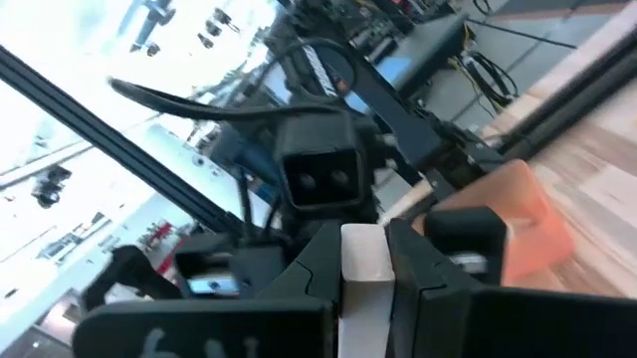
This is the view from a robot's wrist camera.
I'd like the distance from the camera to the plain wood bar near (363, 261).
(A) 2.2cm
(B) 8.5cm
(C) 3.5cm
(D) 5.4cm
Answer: (B)
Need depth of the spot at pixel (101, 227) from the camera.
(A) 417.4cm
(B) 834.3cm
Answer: (A)
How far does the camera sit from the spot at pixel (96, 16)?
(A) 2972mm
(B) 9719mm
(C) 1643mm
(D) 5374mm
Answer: (A)
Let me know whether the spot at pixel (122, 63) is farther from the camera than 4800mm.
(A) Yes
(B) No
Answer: (B)
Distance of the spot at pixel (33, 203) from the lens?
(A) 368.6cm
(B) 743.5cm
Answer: (A)
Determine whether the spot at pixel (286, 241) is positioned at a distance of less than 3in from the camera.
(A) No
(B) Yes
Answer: (A)
